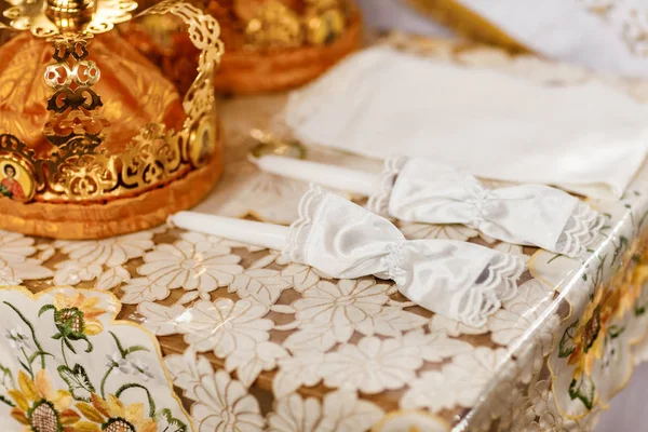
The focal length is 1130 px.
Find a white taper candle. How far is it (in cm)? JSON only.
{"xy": [320, 174], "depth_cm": 96.8}
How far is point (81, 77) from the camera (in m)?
0.828
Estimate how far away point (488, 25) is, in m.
1.241
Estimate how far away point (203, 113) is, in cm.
92.4
